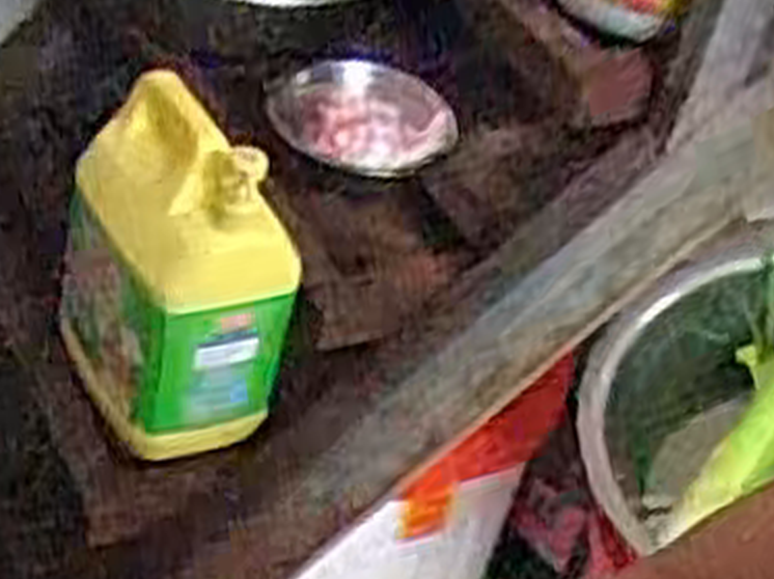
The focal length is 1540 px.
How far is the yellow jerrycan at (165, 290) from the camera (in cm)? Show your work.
Edge pixels: (184, 81), (136, 458)
Actual size ≈ 30.3 cm
Size in the image = √((184 − 136)² + (458 − 81)²) = 380 px
Depth = focal length × actual size / size in the image = 1540 × 30.3 / 380 = 122.8 cm
